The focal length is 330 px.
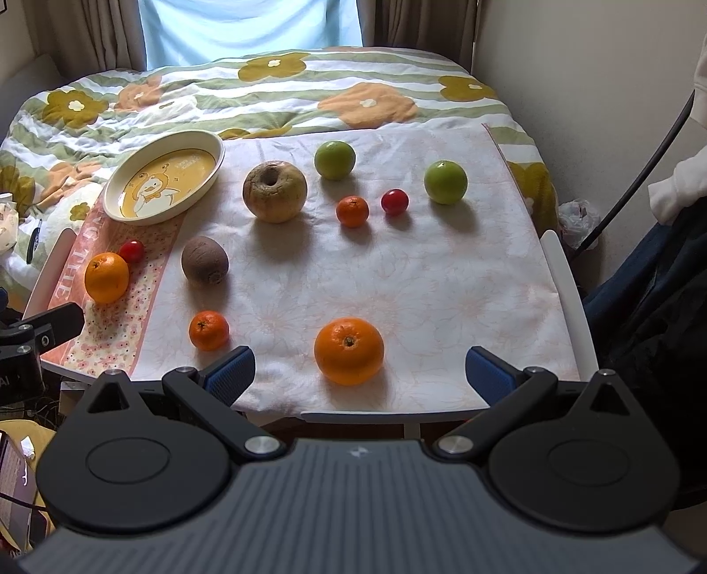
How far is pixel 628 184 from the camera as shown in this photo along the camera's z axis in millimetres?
607

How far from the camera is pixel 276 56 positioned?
1071 millimetres

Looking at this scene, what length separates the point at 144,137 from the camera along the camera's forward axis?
0.83 meters

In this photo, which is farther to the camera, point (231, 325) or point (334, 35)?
point (334, 35)

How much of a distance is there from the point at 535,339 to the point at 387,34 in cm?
156.2

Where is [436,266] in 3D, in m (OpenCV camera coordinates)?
(0.086, -0.007, 0.350)

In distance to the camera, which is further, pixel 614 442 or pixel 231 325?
pixel 231 325

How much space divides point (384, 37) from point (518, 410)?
1.70 m

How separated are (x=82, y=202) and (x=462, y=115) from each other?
109.5 cm

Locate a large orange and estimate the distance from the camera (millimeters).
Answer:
(349,351), 252 millimeters

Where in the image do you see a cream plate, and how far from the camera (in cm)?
(211, 145), 43.8 cm

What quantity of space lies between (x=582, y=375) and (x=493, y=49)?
138.4 cm

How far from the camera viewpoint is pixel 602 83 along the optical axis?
595 millimetres

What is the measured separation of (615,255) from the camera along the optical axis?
0.70m

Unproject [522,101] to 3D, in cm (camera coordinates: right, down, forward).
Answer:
(61.8, -63.9, 99.3)

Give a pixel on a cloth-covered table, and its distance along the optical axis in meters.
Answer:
(442, 282), 0.338 meters

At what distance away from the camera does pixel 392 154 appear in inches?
18.03

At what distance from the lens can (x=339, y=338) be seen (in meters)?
0.26

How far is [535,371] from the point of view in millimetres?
86

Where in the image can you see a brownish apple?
[275, 191]

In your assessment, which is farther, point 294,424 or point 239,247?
point 239,247

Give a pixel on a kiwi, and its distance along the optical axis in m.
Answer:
[204,262], 0.307 m
